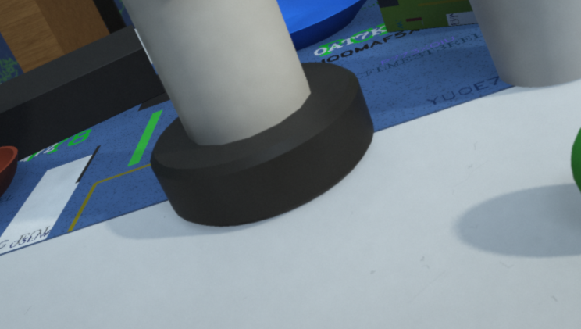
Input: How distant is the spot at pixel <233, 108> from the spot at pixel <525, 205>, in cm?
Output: 13.8 centimeters
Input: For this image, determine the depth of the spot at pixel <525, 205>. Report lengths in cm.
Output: 25.6 centimeters
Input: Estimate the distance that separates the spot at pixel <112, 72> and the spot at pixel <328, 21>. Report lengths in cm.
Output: 18.7 centimeters
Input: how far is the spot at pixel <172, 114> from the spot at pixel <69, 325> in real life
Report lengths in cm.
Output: 23.5 centimeters
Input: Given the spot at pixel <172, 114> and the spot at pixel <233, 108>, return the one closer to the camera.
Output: the spot at pixel <233, 108>
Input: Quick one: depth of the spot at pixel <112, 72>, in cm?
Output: 54.4 centimeters
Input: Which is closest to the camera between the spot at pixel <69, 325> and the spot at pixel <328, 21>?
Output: the spot at pixel <69, 325>
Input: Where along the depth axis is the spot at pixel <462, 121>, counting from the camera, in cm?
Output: 33.1 centimeters
